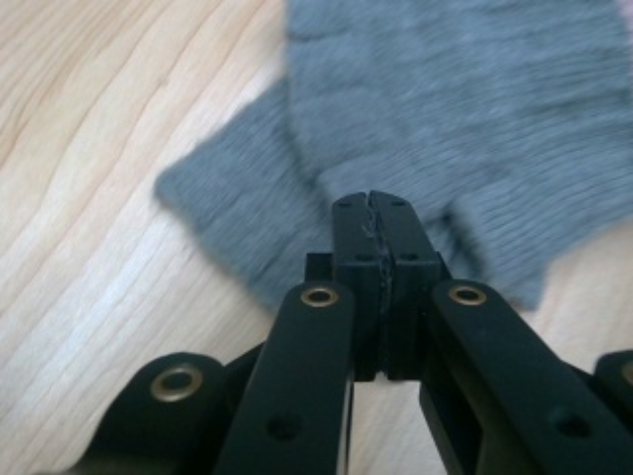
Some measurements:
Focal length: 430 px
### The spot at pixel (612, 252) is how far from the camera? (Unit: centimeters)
13.9 centimeters

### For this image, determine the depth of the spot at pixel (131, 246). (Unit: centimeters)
13.3 centimeters

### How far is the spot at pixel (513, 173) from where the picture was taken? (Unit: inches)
5.6 inches

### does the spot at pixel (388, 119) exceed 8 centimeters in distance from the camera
yes

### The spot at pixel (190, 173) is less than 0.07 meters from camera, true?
no

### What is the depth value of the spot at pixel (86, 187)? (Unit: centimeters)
13.9 centimeters

